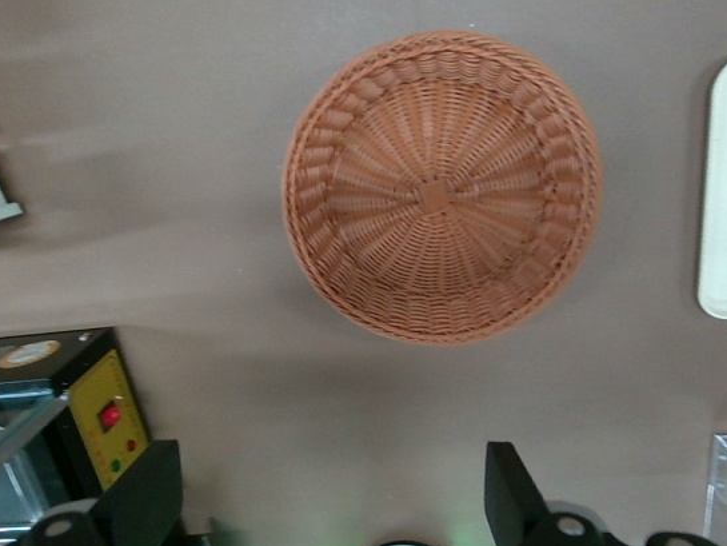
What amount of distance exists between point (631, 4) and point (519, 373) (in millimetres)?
384

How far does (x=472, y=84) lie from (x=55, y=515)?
0.462m

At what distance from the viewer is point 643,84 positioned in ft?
1.565

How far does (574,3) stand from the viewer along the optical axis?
0.460 m

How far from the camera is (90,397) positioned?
0.557m

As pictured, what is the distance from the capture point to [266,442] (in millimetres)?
659

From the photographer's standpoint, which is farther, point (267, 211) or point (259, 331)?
point (259, 331)

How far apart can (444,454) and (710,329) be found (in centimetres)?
33.5

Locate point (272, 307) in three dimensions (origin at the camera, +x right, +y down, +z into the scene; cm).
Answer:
(-10.3, 4.0, 59.2)

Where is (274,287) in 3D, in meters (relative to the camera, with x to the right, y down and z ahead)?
(-0.100, 0.017, 0.583)

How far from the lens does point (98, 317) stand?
0.616 meters

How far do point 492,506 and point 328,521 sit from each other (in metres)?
0.630

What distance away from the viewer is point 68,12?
0.503 metres

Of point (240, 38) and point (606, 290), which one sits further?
point (606, 290)

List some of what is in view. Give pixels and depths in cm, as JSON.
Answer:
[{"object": "empty basket", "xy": [442, 187], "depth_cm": 51.5}]

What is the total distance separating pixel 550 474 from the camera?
2.090 feet

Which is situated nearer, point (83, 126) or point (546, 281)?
point (546, 281)

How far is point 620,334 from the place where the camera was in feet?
1.853
